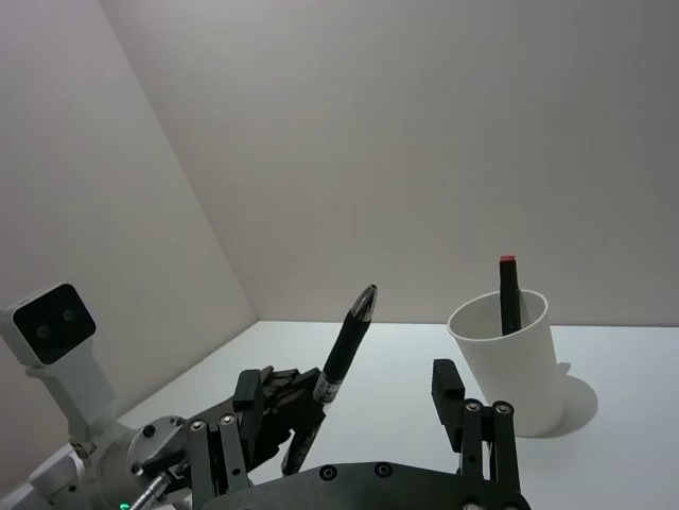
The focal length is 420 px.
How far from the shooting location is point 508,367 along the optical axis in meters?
0.342

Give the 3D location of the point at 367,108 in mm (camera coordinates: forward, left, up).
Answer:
(547, -40, 192)

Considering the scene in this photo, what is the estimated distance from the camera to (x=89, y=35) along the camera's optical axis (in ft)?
2.509

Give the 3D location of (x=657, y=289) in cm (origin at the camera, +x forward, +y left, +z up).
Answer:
(42.0, -32.5, -3.4)

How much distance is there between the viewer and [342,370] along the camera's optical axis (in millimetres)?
197

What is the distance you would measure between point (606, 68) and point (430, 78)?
0.175 meters

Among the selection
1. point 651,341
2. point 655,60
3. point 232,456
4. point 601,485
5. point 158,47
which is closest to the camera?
point 232,456

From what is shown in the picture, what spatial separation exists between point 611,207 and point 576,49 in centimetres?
15.5

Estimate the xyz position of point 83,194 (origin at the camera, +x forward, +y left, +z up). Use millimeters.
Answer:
(737, 452, 108)

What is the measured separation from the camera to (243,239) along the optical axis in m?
0.884

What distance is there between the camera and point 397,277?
25.84 inches

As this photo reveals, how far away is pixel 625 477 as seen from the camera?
1.006 feet

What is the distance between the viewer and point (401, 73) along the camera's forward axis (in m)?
0.493

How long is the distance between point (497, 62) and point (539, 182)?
0.435 feet

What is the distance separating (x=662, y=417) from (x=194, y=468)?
38.0 cm

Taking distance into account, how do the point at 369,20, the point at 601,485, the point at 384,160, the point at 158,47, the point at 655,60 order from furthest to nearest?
1. the point at 158,47
2. the point at 384,160
3. the point at 369,20
4. the point at 655,60
5. the point at 601,485

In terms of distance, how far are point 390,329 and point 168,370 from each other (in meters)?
0.456

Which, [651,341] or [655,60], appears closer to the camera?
[655,60]

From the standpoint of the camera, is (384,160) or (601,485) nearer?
(601,485)

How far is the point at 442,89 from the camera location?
0.470 meters

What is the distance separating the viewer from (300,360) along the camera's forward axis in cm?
70.6

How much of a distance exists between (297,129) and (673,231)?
48.3cm

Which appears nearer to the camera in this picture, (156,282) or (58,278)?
(58,278)
